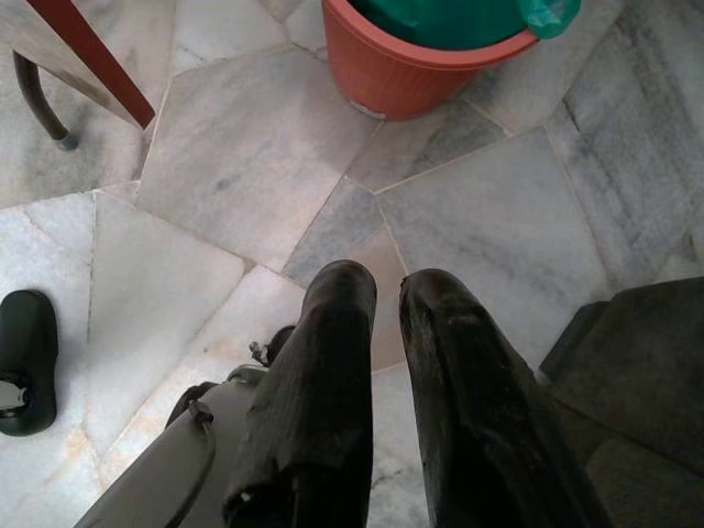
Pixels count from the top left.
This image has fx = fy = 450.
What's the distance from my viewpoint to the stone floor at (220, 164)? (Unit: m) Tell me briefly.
Maybe 0.630 m.
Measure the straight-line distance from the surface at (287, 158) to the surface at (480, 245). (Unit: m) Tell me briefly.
Straight line: 0.312 m.
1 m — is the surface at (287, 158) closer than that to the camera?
Yes.
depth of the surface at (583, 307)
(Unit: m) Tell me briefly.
Around 0.670 m.
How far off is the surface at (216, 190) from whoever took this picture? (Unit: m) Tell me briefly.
Approximately 0.629 m.
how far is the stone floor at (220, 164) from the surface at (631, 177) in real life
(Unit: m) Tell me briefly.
It comes to 0.630 m.
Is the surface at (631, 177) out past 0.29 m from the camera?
Yes.
